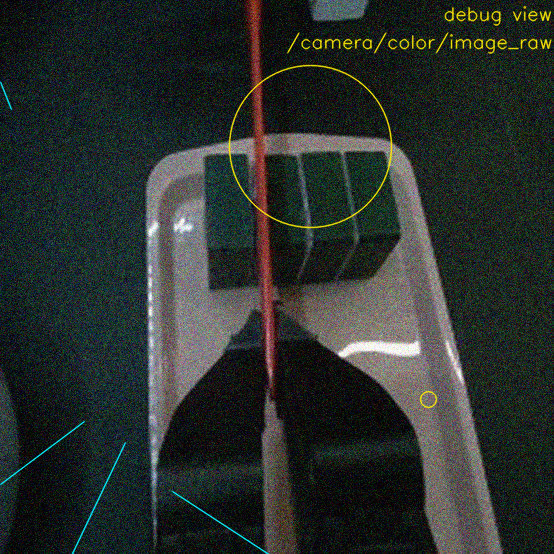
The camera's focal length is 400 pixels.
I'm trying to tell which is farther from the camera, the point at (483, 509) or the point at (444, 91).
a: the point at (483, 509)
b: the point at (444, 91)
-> b: the point at (444, 91)
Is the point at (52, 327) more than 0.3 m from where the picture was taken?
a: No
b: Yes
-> a: No
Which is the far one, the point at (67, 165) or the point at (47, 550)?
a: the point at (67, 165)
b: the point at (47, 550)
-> a: the point at (67, 165)
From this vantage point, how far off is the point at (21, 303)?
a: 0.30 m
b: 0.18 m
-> b: 0.18 m
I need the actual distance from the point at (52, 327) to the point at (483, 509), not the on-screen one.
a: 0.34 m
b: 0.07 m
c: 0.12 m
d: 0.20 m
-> d: 0.20 m
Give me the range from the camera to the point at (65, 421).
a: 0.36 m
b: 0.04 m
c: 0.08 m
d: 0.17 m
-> d: 0.17 m
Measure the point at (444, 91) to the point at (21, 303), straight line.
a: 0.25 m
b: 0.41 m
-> a: 0.25 m
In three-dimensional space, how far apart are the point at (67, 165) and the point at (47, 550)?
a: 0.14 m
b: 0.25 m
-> a: 0.14 m
